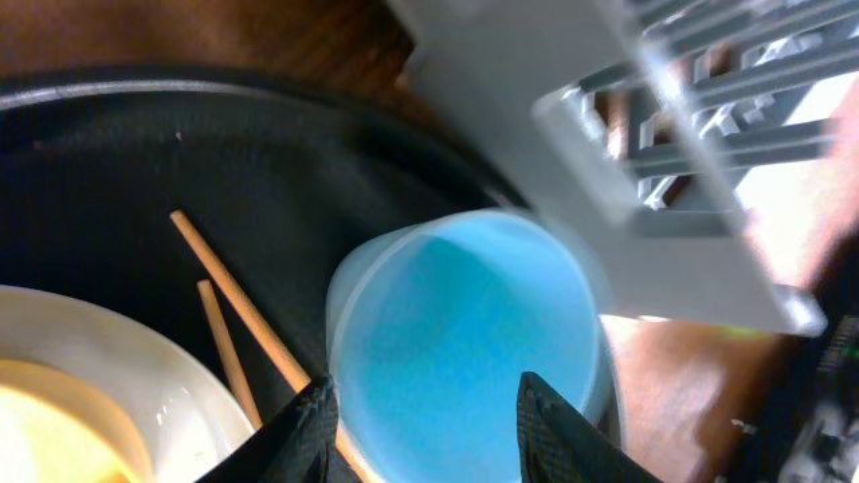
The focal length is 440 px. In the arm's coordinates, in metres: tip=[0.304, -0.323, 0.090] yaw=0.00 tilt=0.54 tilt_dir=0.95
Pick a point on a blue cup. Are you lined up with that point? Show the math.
Blue cup: pixel (436, 387)
Going straight down, the gripper lands at: (352, 314)
Error right in the image ~ 0.022 m
Error up in the image ~ -0.017 m
Image right, in the arm's axes = (cos(yaw), sin(yaw)) = (cos(0.00), sin(0.00)) = (1.000, 0.000)
Image up, in the arm's axes = (-sin(yaw), cos(yaw)) = (0.000, 1.000)
Move = error right * image right + error up * image up = 0.022 * (1.000, 0.000) + (-0.017) * (0.000, 1.000) = (0.022, -0.017) m
Target = tip + move = (0.304, -0.323) + (0.022, -0.017) = (0.326, -0.340) m
Distance to move = sqrt(0.022**2 + (-0.017)**2) = 0.028 m
Lined up (within 0.02 m)? 0.028 >= 0.02, so no
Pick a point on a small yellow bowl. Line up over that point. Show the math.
Small yellow bowl: pixel (70, 435)
Going straight down, the gripper lands at: (352, 314)
Error right in the image ~ -0.099 m
Error up in the image ~ -0.036 m
Image right, in the arm's axes = (cos(yaw), sin(yaw)) = (cos(0.00), sin(0.00)) = (1.000, 0.000)
Image up, in the arm's axes = (-sin(yaw), cos(yaw)) = (0.000, 1.000)
Move = error right * image right + error up * image up = -0.099 * (1.000, 0.000) + (-0.036) * (0.000, 1.000) = (-0.099, -0.036) m
Target = tip + move = (0.304, -0.323) + (-0.099, -0.036) = (0.205, -0.359) m
Distance to move = sqrt((-0.099)**2 + (-0.036)**2) = 0.105 m
Lined up to begin with (within 0.02 m)? 0.105 >= 0.02, so no
